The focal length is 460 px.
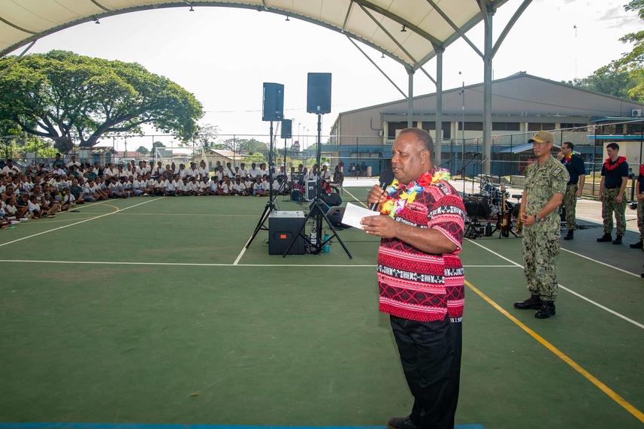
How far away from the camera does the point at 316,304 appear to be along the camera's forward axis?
5.43 metres

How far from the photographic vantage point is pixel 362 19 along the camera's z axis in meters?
16.5

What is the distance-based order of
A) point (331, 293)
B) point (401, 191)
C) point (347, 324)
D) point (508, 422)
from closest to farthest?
point (401, 191) < point (508, 422) < point (347, 324) < point (331, 293)

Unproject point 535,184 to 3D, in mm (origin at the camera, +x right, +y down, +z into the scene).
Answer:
(2306, -328, 5020)

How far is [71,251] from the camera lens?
816 centimetres

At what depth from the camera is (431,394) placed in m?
2.42

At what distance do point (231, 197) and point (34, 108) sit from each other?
2510cm

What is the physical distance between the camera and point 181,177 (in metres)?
20.5

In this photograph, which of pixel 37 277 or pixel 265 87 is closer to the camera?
pixel 37 277

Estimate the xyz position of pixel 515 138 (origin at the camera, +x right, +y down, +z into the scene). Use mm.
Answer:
(15678, -6187, 37536)

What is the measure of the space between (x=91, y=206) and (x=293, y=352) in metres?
14.0

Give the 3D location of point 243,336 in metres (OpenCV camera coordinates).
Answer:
(-0.77, 1.18, 4.43)

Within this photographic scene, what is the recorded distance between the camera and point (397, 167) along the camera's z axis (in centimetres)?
243

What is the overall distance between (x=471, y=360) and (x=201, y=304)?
9.86 feet

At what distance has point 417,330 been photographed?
94.3 inches

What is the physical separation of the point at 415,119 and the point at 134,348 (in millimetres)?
38424

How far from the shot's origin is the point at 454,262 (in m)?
2.45

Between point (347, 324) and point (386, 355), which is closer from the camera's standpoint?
point (386, 355)

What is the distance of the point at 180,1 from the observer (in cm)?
1765

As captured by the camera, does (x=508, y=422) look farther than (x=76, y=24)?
No

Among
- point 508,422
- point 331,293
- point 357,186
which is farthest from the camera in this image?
point 357,186

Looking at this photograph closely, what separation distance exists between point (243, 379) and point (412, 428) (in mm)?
1351

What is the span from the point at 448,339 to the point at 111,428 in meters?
2.18
